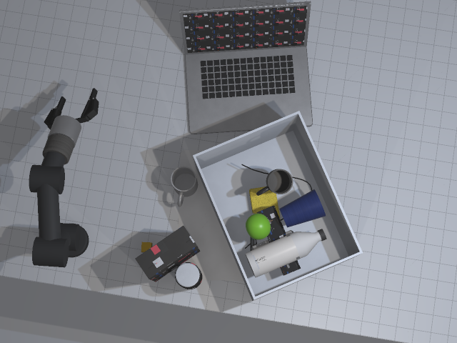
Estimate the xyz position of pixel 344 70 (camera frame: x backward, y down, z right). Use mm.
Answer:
(-2612, -289, 332)

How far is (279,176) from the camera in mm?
2446

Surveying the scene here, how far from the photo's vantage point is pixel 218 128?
2577 millimetres

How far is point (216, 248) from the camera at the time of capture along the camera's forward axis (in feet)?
8.317

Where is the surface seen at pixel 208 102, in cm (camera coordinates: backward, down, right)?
(-258.8, -19.5, -5.8)

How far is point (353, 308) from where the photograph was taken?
250.7cm

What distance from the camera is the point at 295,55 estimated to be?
2.608 metres

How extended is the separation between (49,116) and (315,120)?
2.429 ft

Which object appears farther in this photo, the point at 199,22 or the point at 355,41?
the point at 355,41

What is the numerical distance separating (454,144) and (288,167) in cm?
47.4

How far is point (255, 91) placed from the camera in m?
2.591

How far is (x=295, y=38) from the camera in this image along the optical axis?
2.570 m

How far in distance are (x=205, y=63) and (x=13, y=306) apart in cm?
118.3

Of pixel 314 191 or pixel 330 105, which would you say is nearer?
pixel 314 191

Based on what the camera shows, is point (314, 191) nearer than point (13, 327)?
Yes

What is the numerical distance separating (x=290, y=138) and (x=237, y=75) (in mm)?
236

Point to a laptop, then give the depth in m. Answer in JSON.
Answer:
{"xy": [245, 66], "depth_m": 2.603}

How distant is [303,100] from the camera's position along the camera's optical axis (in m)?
2.587
